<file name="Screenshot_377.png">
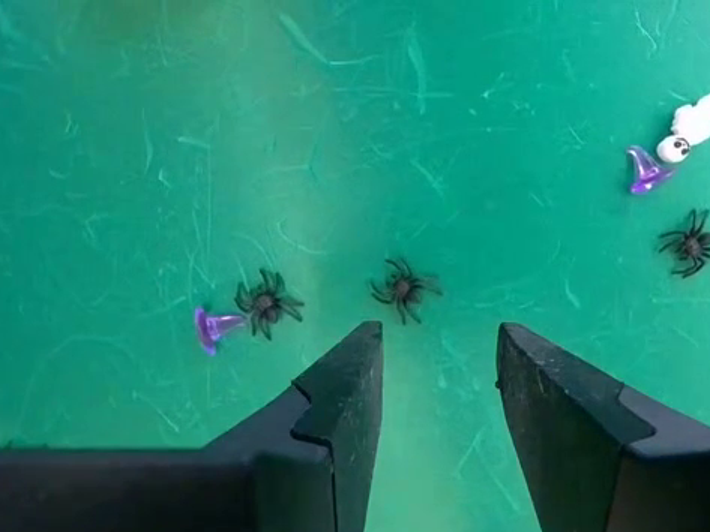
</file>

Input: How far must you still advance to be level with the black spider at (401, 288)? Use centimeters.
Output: 12.7 cm.
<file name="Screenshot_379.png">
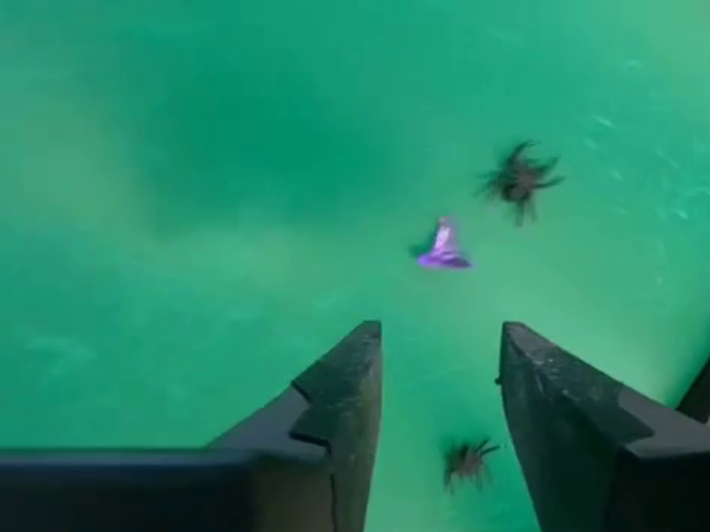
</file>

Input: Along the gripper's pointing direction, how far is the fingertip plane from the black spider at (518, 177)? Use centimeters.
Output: 11.2 cm.
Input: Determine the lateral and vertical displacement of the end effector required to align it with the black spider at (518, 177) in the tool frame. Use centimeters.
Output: Right: 3.7 cm, up: 1.9 cm.
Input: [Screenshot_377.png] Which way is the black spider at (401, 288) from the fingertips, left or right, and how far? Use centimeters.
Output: Left: 1.3 cm.
